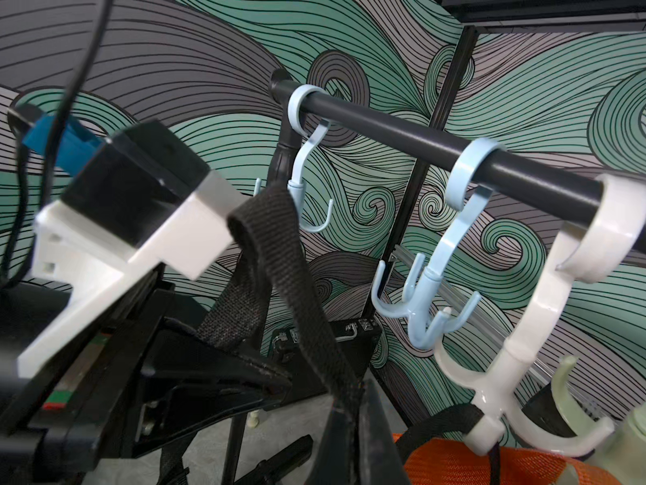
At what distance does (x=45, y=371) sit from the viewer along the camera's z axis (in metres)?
0.119

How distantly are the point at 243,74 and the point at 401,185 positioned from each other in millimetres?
490

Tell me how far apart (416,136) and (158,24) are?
0.445 m

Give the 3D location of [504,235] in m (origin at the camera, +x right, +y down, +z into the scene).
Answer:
(0.406, -0.016, 0.565)

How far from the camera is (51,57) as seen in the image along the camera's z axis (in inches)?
15.57

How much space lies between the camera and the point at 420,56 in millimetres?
615

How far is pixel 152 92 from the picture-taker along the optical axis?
0.448 metres

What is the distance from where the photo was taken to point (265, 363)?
0.166 m

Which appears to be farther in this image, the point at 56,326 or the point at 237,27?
the point at 237,27

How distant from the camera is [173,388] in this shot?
0.136 meters

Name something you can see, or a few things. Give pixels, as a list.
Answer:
- pale blue hook (422, 294)
- white hook (498, 403)
- black webbing strap (288, 268)

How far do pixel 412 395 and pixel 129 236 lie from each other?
2.802 ft

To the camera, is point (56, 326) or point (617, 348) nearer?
point (56, 326)

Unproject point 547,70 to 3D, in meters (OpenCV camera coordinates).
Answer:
(0.449, -0.322, 0.494)

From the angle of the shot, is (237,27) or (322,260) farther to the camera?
(322,260)

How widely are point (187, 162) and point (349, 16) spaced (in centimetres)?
56.5

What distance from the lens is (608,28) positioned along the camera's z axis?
0.409 m

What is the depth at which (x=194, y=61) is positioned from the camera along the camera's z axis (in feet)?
1.476
